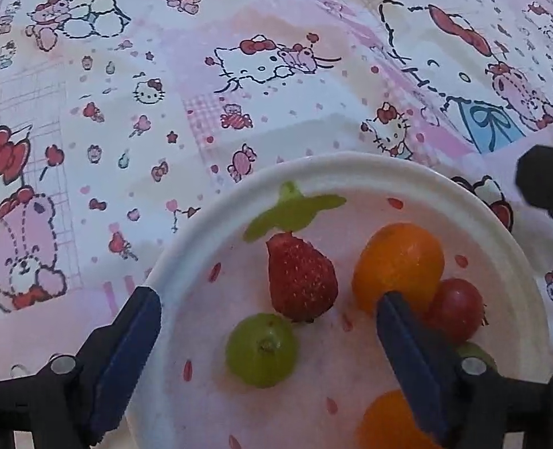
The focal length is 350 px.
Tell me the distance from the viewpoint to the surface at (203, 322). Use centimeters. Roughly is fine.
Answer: approximately 14 cm
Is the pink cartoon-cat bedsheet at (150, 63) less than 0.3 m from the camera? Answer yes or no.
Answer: yes
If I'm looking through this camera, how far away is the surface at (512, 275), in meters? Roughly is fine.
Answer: approximately 0.15 m
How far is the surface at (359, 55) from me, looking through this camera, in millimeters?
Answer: approximately 190 mm
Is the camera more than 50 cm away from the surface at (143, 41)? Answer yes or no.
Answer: no
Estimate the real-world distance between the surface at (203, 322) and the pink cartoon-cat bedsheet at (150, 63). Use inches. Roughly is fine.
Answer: approximately 6 in
